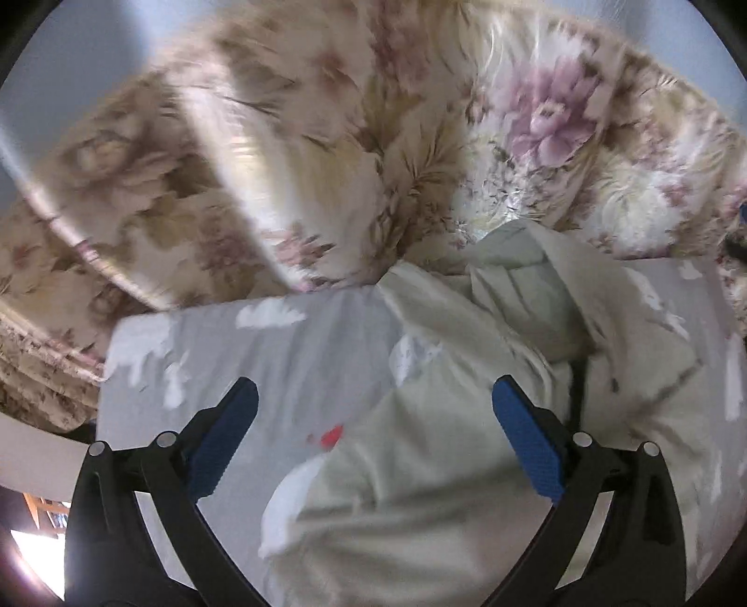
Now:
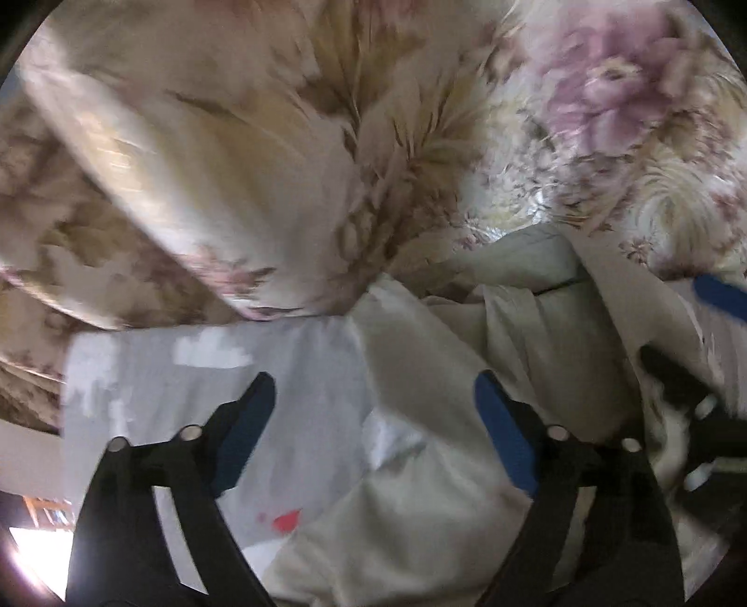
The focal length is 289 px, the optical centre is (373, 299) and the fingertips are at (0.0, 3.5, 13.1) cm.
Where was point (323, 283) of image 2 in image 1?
[361, 261]
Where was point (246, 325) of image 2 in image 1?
[297, 295]
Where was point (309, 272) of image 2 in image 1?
[354, 251]
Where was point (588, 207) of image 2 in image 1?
[544, 206]
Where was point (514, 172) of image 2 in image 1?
[489, 186]
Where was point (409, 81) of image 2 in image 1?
[414, 126]
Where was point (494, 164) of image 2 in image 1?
[475, 181]
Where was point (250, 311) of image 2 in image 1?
[304, 282]
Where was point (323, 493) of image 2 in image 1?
[361, 407]
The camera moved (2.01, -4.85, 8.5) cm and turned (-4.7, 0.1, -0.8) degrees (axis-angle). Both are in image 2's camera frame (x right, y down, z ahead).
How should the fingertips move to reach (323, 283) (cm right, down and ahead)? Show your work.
Match in image 1: (361, 261)
Lens distortion: small
Corrected for the turn = (361, 261) rotated by (4.7, -0.1, 0.8) degrees = (361, 236)
Shift in y = 236 − 283 = -47 px
Pixels from centre = 236 − 299 = -63 px
Depth = (focal length × move down − pixels from centre × move ahead) / shift = (289 × (-4.85) − (-63) × 8.5) / (-47) = (-1401.65 − (-535.5)) / (-47) = -866.15 / (-47) = 18.4 cm
Right of the camera = (x − centre x) × depth / focal length = (323 − 373) × 18.4 / 289 = -3.2 cm
Down from the camera = (y − centre y) × depth / focal length = (283 − 299) × 18.4 / 289 = -1.0 cm
From the fingertips = (right, down, depth) − fingertips = (-3.2, -1.0, 18.4) − (0.0, 3.5, 13.1) = (-3.2, -4.5, 5.3) cm
Would the fingertips close on that exact spot? no
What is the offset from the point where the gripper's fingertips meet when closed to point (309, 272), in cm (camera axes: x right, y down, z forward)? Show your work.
Match in image 1: (354, 251)
Lens distortion: small
Corrected for the turn = (354, 251) rotated by (4.7, -0.1, 0.8) degrees = (354, 226)
Shift in y = 226 − 272 = -46 px
Pixels from centre = 226 − 299 = -73 px
Depth = (focal length × move down − pixels from centre × move ahead) / shift = (289 × (-4.85) − (-73) × 8.5) / (-46) = (-1401.65 − (-620.5)) / (-46) = -781.15 / (-46) = 17.0 cm
Right of the camera = (x − centre x) × depth / focal length = (309 − 373) × 17.0 / 289 = -3.8 cm
Down from the camera = (y − centre y) × depth / focal length = (272 − 299) × 17.0 / 289 = -1.6 cm
From the fingertips = (right, down, depth) − fingertips = (-3.8, -1.6, 17.0) − (0.0, 3.5, 13.1) = (-3.8, -5.1, 3.9) cm
Would the fingertips close on that exact spot? no
